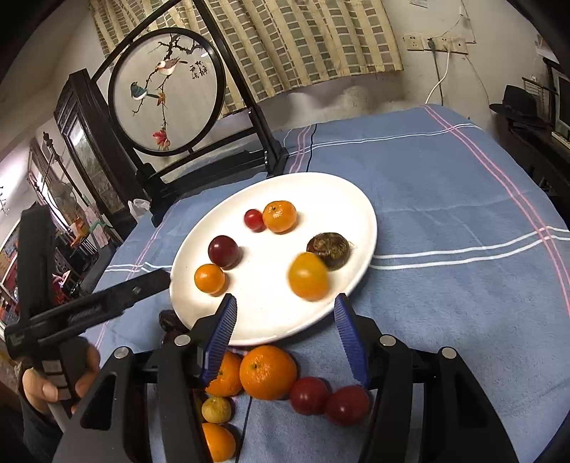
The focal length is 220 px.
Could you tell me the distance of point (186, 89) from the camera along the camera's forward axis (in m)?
0.317

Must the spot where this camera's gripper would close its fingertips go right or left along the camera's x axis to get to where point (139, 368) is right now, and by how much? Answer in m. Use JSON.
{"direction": "left", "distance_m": 0.058}

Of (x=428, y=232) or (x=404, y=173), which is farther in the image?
(x=404, y=173)

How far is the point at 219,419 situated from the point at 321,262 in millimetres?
166

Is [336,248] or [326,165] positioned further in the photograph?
[326,165]

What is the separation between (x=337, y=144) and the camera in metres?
0.422

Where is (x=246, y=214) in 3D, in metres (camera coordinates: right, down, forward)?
(-0.054, -0.037, 0.287)

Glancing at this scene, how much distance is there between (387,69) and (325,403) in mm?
992

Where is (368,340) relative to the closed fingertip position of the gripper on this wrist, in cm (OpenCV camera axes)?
(3.2, 0.3, -5.2)

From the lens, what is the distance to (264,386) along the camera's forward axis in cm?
13.0

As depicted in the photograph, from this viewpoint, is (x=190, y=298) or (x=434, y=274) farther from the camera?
(x=190, y=298)

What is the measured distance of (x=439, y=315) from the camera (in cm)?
14.2

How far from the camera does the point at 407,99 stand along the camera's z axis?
74.6 cm

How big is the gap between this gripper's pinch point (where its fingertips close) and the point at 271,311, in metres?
0.082

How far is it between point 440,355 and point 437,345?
95mm

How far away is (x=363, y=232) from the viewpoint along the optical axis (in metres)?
0.212

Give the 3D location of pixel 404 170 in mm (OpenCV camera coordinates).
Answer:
(180, -110, 288)

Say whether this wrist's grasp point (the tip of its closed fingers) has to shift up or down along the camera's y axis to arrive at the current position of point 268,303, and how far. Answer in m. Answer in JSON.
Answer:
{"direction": "down", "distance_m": 0.024}

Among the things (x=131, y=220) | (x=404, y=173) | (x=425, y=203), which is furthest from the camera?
(x=131, y=220)

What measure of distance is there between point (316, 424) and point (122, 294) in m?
0.169

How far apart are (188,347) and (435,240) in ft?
0.758

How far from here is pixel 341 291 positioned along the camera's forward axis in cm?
16.6

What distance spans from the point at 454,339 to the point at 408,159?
0.937 ft

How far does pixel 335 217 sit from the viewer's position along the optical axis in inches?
10.18

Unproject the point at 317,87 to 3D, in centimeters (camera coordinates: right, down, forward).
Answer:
(14.3, -71.7, 82.4)

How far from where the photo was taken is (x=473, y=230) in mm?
173

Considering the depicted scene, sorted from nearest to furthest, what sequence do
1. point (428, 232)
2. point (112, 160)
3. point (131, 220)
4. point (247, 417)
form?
point (247, 417)
point (428, 232)
point (112, 160)
point (131, 220)
